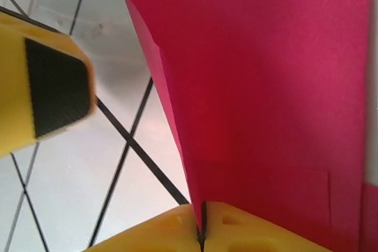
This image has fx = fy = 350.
the paper at x=266, y=39 depth along approach from fingertips:
1.2 inches
planar TCP move to the paper at x=266, y=39:
Right 0.7 inches; up 1.6 inches
